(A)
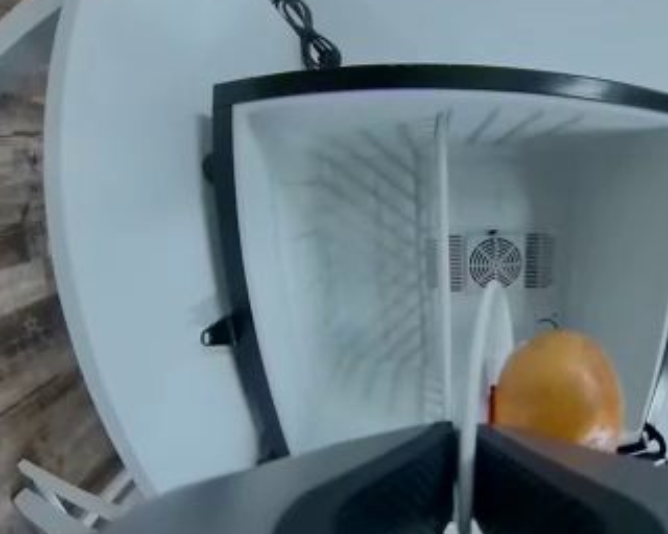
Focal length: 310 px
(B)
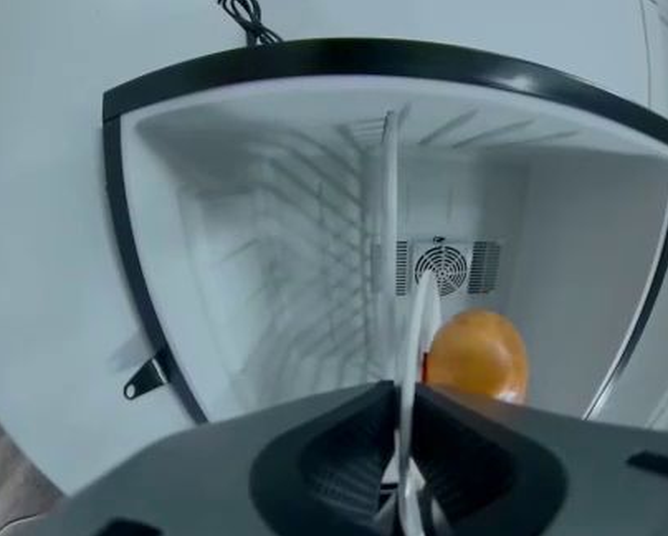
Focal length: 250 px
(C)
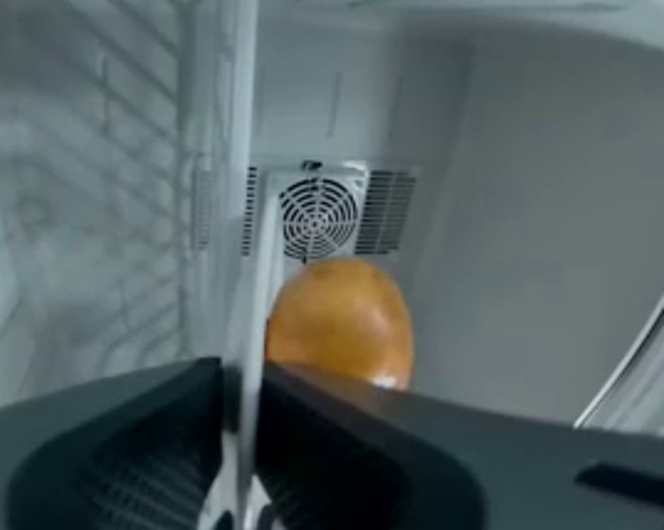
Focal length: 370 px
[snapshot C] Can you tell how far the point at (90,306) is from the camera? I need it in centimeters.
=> Estimated at 31.5cm.
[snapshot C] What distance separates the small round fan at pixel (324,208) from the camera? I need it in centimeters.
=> Approximately 32.6cm.
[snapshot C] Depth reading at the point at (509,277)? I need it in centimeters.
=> About 29.9cm from the camera.
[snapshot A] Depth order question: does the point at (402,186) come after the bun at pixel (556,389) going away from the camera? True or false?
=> True
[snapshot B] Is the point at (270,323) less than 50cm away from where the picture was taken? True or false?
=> True
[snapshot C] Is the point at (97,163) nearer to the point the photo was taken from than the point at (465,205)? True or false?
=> True
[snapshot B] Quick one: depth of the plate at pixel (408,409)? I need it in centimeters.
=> 9.6cm from the camera.
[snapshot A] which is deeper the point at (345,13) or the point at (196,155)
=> I'd go with the point at (345,13).
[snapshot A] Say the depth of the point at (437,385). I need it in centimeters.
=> The camera is 42.8cm from the point at (437,385).
